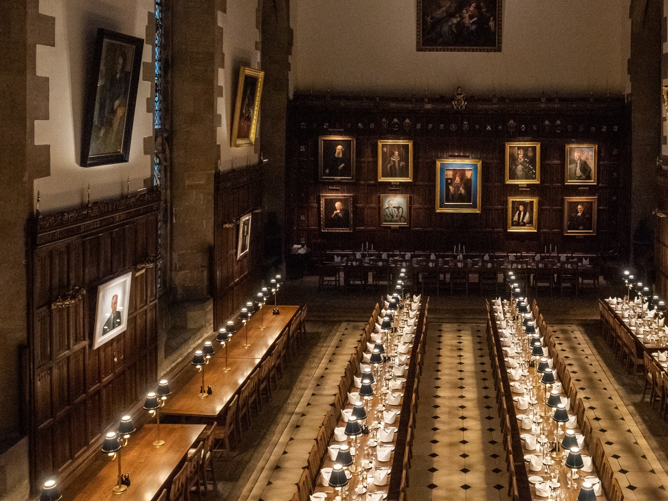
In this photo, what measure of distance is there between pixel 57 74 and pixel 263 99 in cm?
984

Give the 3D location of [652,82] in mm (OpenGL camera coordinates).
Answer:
(7397, 3890, -16023)

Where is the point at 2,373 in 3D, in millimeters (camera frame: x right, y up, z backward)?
(-2909, -1076, -7291)

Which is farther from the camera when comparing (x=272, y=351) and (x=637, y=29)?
(x=637, y=29)

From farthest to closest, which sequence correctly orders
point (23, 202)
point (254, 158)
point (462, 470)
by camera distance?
point (254, 158) → point (462, 470) → point (23, 202)

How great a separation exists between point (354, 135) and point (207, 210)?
248 inches

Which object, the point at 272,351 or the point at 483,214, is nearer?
the point at 272,351

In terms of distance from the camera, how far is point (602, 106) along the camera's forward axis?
16.7 meters

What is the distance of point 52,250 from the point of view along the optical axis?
7.55 m

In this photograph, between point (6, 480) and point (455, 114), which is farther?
point (455, 114)

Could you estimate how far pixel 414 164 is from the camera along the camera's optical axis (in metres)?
17.7

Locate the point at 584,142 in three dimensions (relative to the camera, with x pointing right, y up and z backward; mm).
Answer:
(5975, 2574, -16808)

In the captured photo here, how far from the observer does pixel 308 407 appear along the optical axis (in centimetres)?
1062

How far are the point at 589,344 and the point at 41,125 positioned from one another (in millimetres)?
9585

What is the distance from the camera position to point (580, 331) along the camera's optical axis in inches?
538

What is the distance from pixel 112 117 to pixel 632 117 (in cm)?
1225

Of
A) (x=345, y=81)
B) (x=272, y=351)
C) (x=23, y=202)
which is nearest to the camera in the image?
(x=23, y=202)

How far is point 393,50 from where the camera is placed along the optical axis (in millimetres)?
18106

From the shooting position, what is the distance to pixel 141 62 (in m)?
9.18

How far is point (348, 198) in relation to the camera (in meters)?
17.9

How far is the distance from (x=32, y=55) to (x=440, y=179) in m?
11.7

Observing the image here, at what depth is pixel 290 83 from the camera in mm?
17925

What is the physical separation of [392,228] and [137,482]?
11513 millimetres
